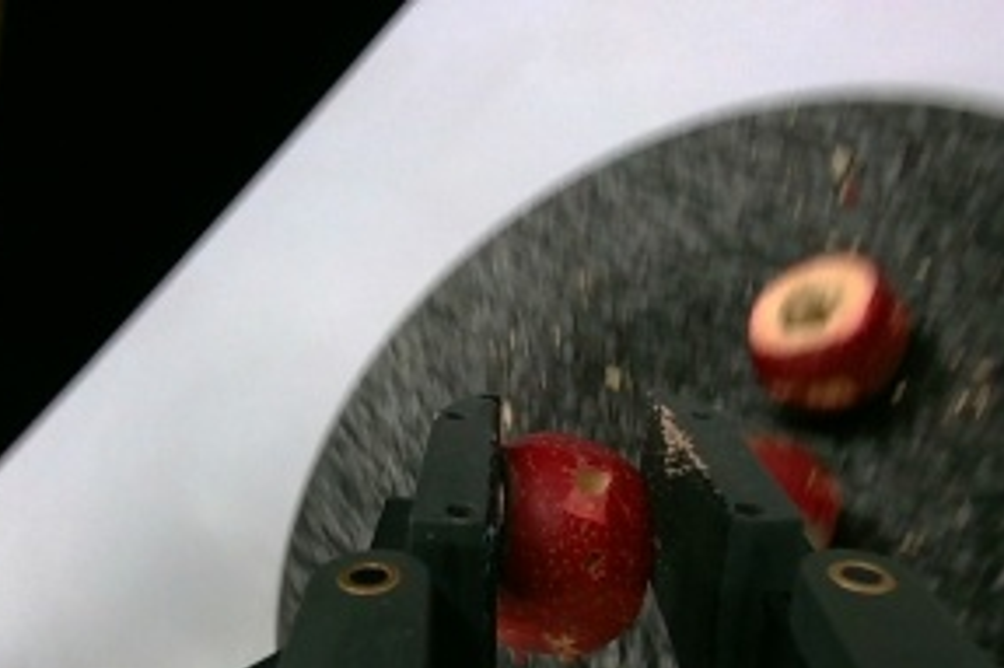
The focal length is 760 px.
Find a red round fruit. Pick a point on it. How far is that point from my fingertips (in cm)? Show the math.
Where the fingertips would meet: pixel (580, 463), depth ≈ 11.2 cm
Red round fruit: pixel (827, 323), depth ≈ 14.4 cm
Forward = object depth - fingertip depth = 14.4 - 11.2 = 3.2 cm
Right of the fingertips ≈ 5.0 cm
Down from the fingertips ≈ -2.5 cm
Total distance = √(forward² + right² + down²) = √(3.2² + 5.0² + (-2.5)²) = 6.4 cm
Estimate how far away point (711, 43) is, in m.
0.28
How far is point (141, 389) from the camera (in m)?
0.41
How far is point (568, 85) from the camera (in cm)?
32.8
